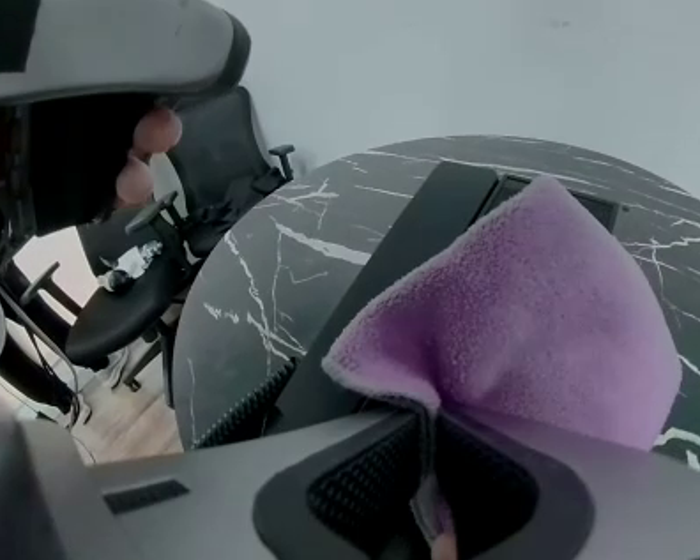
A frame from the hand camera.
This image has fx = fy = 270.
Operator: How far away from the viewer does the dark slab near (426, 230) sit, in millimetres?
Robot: 144
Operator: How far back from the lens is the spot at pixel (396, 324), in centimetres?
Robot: 10.8
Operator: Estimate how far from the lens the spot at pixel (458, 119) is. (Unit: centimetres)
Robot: 63.3
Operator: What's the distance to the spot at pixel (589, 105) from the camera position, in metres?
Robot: 0.367
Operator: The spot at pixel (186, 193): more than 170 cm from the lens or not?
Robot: nope
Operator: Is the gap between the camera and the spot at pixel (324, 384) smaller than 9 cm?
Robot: nope
